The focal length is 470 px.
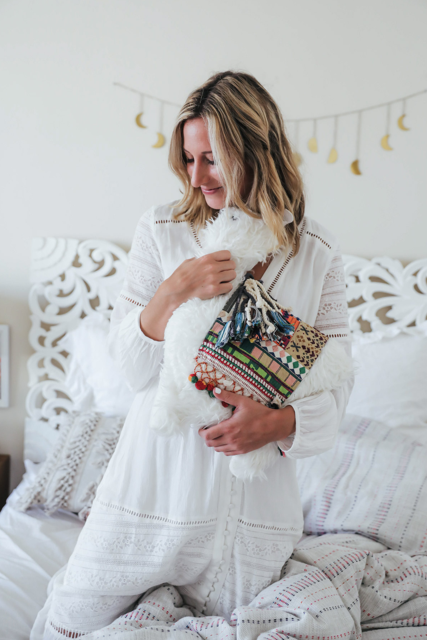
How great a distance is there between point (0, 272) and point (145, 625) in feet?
4.76

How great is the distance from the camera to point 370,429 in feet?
4.98

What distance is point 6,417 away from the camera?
1.93 m

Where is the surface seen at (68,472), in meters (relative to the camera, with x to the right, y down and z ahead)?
(-0.45, 0.48, 1.48)

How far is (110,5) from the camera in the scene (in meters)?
1.76

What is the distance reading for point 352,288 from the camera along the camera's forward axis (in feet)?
5.90

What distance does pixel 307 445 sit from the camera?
837mm

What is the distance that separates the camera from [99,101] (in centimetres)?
181

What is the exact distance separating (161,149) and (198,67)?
33cm

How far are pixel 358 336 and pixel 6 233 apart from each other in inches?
55.6

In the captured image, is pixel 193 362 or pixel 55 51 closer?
pixel 193 362

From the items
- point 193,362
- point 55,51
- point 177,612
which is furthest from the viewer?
point 55,51

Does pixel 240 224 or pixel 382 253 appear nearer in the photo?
pixel 240 224

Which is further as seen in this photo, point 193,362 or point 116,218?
point 116,218

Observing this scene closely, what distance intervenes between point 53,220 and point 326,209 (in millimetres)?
1072

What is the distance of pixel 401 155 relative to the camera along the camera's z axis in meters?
1.81

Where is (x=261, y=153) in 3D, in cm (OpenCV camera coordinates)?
(9, -30, 86)

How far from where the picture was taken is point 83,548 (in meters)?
0.87

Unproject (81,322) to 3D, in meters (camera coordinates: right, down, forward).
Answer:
(-0.52, 0.01, 1.85)

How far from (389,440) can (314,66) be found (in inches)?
54.4

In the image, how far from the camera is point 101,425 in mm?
1602

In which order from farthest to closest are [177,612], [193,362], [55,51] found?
[55,51]
[177,612]
[193,362]

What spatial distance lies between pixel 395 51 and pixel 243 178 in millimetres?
1314
